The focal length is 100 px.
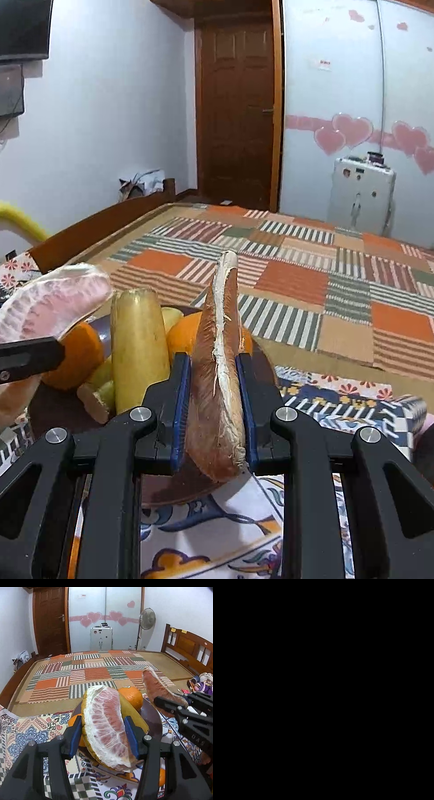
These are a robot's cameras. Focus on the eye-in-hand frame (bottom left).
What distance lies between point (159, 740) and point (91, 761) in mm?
135

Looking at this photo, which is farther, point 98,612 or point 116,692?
point 98,612

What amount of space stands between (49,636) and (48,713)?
7.725 ft

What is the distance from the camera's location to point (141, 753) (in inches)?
2.49

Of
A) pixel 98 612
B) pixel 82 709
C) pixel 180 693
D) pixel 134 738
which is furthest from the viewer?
pixel 98 612

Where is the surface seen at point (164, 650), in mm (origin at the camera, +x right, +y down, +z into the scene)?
(964, -702, 1358)

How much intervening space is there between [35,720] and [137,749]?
0.261 metres

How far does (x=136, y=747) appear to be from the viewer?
7.1 cm

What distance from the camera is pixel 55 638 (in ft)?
6.489

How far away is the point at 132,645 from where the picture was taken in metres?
2.013

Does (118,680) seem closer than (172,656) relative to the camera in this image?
Yes

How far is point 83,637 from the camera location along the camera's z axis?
1705mm

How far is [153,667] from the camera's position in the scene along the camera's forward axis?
910 millimetres

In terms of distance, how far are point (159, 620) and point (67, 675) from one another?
175.5 centimetres

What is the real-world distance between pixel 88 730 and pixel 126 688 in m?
0.148

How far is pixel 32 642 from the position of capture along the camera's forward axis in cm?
180.3

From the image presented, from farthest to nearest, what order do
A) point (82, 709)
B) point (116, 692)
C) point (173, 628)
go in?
1. point (173, 628)
2. point (116, 692)
3. point (82, 709)

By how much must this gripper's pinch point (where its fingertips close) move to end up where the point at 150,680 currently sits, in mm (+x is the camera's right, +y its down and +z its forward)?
(77, -56, 28)

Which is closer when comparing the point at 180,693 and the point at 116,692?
the point at 116,692

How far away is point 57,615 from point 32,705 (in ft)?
7.616

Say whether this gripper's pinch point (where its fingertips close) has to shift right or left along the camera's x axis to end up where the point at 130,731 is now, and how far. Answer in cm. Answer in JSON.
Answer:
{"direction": "right", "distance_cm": 2.6}

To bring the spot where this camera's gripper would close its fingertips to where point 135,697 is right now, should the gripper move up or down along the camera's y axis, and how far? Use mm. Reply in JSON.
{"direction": "up", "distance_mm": 25}

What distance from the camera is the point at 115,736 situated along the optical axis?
0.099m

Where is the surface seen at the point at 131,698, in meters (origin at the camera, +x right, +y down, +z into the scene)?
(0.050, 0.011, 0.201)

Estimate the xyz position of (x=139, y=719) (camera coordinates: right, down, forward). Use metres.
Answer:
(0.057, 0.044, 0.165)

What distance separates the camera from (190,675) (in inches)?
34.77

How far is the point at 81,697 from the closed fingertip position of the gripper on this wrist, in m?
0.441
